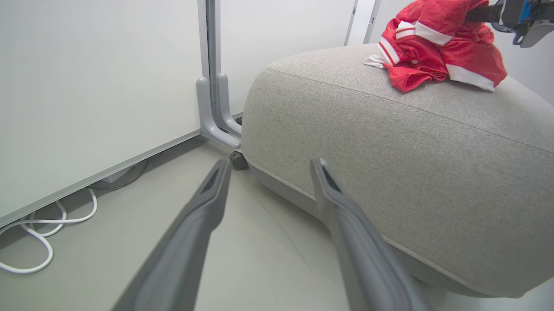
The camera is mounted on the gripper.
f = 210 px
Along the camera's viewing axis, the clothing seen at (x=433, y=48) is thirty-one centimetres out.
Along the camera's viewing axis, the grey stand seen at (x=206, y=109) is sixty-seven centimetres out.
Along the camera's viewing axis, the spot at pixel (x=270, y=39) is seventy-nine centimetres out.
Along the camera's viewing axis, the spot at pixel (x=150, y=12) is forty-four centimetres out.
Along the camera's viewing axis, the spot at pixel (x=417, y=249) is thirty-three centimetres out.
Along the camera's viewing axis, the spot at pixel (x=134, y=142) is fifty-two centimetres out.
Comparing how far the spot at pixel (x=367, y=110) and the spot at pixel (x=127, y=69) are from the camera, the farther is the spot at pixel (x=127, y=69).
